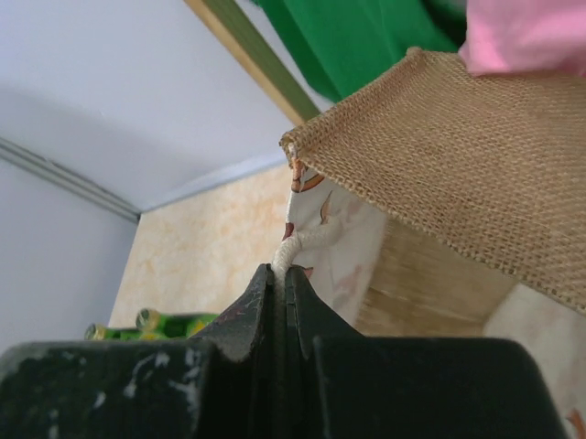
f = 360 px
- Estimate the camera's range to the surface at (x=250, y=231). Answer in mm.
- 676mm.
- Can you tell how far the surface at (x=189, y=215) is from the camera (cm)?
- 81.7cm.
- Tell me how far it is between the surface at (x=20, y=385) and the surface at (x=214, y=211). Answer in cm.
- 75.3cm.
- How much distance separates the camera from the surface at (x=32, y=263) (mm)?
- 775mm.
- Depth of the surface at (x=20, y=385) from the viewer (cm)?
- 3.1cm.
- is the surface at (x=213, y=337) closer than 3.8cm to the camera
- No.
